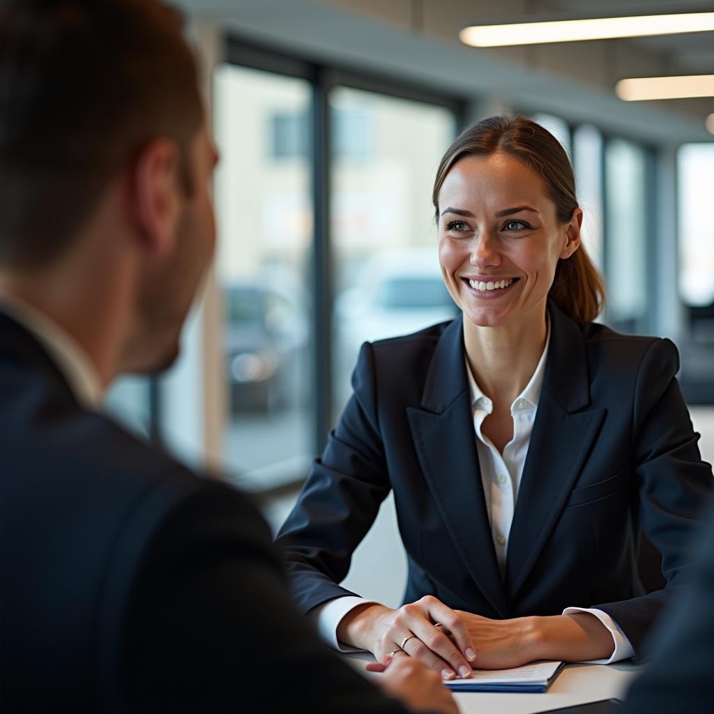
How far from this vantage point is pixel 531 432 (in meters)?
2.05

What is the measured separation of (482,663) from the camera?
1675 mm

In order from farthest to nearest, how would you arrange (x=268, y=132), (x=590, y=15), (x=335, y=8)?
(x=268, y=132), (x=335, y=8), (x=590, y=15)

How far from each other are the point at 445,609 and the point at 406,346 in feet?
2.20

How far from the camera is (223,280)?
5723mm

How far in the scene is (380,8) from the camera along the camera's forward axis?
5.32m

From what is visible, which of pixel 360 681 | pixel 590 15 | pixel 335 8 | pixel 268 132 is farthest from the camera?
pixel 268 132

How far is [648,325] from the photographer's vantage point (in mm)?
12688

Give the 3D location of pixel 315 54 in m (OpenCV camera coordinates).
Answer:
(-0.24, -1.74, 6.28)

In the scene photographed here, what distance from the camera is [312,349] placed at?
270 inches

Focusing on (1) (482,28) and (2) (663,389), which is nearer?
(2) (663,389)

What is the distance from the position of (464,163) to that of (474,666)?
96cm

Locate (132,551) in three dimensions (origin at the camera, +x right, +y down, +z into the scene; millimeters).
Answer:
(-157, 136, 765)

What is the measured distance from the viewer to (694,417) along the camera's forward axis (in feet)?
13.1

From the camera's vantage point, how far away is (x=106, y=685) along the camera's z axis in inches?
29.9

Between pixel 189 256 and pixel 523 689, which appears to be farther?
pixel 523 689

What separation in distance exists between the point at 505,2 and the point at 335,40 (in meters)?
1.37

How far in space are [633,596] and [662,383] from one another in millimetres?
421

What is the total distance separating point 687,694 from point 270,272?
5.63 meters

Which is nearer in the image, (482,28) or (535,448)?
(535,448)

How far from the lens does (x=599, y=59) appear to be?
314 inches

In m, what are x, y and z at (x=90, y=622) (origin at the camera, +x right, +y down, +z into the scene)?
(-0.18, 0.18, 0.75)

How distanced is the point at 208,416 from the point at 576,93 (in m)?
4.44
